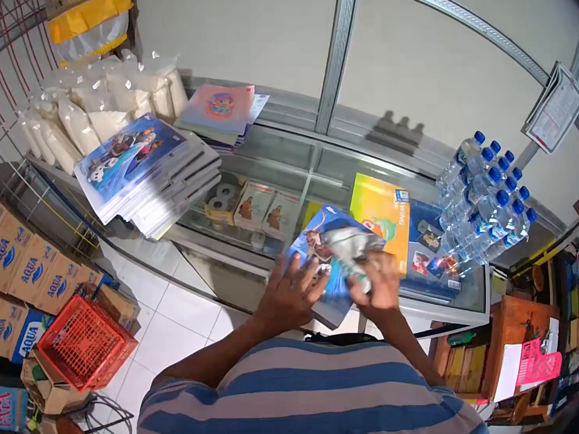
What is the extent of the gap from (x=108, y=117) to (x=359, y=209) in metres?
0.683

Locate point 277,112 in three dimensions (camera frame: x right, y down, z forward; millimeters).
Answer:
(-56, -549, 1178)

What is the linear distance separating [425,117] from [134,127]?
3.952 feet

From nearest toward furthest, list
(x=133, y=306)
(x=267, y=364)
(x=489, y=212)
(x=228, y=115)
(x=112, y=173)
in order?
1. (x=267, y=364)
2. (x=112, y=173)
3. (x=489, y=212)
4. (x=228, y=115)
5. (x=133, y=306)

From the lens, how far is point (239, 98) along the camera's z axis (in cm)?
60.1

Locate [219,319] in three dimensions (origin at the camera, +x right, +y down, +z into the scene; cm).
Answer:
(-41.7, 63.8, 134.3)

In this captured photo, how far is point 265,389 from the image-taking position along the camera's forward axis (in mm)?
247

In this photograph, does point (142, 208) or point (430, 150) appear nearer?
point (142, 208)

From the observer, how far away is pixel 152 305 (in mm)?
1341

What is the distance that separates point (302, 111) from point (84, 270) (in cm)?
159.7

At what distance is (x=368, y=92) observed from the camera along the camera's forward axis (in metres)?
1.046

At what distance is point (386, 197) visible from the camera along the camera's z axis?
69.6 centimetres

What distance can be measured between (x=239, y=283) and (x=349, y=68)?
1281mm

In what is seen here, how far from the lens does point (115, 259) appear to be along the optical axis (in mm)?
1474

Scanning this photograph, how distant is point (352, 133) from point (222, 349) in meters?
1.134

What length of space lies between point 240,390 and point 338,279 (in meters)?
0.257

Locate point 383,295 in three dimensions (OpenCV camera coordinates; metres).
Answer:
(0.163, 0.134, 0.377)

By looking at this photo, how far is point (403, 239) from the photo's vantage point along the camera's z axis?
25.18 inches

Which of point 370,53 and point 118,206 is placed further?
point 370,53

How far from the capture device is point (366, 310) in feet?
1.265

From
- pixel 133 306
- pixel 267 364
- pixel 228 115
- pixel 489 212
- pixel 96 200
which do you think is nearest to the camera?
pixel 267 364

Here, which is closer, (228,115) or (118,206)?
(118,206)

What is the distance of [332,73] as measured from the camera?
958 mm
